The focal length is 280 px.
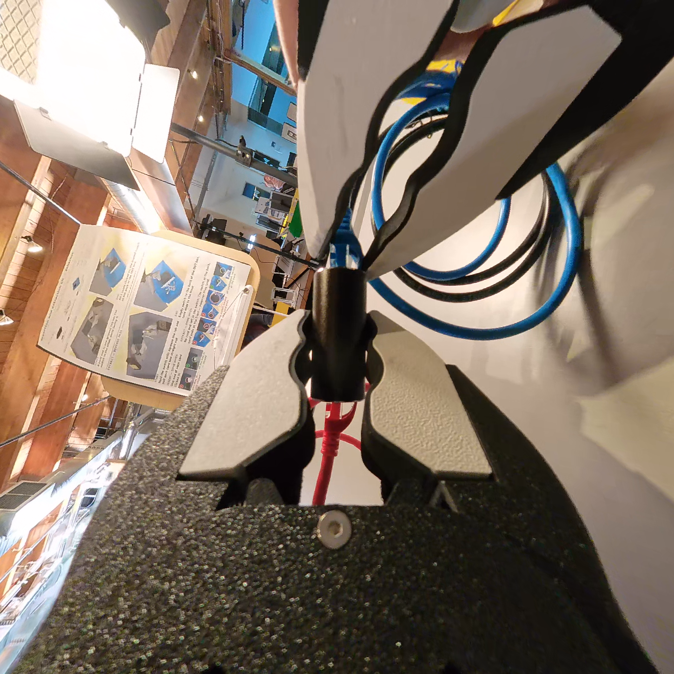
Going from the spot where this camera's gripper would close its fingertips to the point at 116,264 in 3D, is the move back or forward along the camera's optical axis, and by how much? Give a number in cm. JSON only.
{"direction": "forward", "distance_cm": 41.9}

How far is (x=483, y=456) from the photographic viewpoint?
0.216 feet

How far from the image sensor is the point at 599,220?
150mm

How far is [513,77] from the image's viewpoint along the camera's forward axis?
2.88 inches

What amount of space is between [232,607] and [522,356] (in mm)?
181

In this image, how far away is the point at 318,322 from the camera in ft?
0.37

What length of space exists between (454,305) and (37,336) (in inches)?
198.99

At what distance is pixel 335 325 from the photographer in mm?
109

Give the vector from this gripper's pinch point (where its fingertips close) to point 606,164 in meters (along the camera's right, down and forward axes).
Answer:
(0.147, -0.084, 0.010)

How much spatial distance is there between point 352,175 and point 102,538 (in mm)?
107

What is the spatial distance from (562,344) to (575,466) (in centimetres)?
5.9

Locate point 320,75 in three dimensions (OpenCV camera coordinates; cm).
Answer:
(-0.4, -7.0, 7.6)

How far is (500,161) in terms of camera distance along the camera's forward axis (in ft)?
0.28

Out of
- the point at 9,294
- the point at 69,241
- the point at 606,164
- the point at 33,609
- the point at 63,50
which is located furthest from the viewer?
the point at 33,609

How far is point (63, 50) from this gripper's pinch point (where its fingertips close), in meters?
0.65

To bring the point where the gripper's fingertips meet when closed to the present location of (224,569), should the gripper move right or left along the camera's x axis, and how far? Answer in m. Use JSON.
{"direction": "left", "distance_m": 0.017}

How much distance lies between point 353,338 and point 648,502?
0.13 metres

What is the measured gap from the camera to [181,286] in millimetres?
553

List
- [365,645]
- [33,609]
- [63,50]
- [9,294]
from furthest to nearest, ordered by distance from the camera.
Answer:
[33,609] → [9,294] → [63,50] → [365,645]

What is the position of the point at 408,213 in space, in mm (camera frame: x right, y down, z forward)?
(25, -42, 97)

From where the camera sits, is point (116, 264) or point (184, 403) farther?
point (116, 264)

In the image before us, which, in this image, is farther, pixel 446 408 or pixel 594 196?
pixel 594 196

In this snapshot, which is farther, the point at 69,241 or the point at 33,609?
the point at 33,609

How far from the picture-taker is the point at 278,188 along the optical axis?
3765mm

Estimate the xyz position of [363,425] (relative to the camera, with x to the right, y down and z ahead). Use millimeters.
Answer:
(7, 23, 75)

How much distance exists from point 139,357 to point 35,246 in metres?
4.02

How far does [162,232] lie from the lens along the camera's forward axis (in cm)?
55.9
